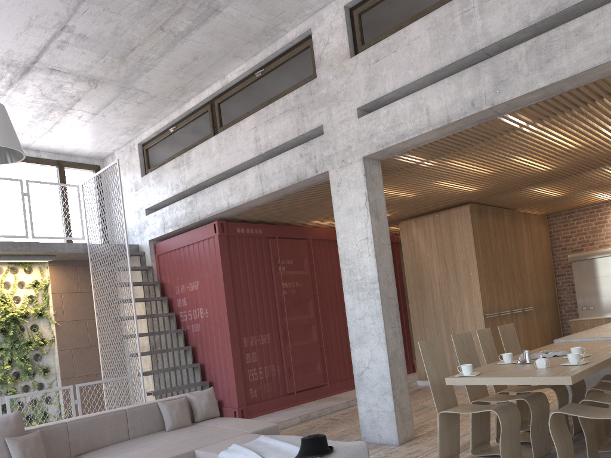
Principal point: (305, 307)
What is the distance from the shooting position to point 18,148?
13.0ft

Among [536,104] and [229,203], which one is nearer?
[536,104]

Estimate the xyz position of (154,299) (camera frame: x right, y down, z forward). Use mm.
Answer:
(-2545, -137, 8803)

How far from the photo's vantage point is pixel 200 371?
8.61 m

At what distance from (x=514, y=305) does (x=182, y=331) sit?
6254 mm

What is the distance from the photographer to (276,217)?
28.4 feet

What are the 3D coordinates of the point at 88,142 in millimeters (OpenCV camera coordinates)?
(-3878, -2943, 9329)

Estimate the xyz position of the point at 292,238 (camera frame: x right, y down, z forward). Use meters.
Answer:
(-0.23, -1.22, 9.21)

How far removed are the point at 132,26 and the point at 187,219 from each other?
9.76 ft

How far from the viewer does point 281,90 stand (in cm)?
686

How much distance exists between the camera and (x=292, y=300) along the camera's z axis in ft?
29.5

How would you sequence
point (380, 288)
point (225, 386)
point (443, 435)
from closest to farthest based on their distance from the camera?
1. point (443, 435)
2. point (380, 288)
3. point (225, 386)

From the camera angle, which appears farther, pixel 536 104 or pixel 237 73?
pixel 237 73

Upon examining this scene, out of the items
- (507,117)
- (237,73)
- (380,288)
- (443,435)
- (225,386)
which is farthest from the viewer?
(225,386)

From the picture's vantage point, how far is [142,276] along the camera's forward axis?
950 centimetres

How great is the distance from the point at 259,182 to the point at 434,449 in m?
4.09

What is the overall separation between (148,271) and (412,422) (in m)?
5.59

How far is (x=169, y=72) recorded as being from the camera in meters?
7.20

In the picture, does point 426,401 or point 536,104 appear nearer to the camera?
point 536,104

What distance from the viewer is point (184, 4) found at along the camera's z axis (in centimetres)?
577

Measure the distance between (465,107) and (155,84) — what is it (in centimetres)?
463

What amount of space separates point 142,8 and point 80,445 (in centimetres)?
471

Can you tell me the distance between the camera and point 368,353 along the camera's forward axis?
6015mm
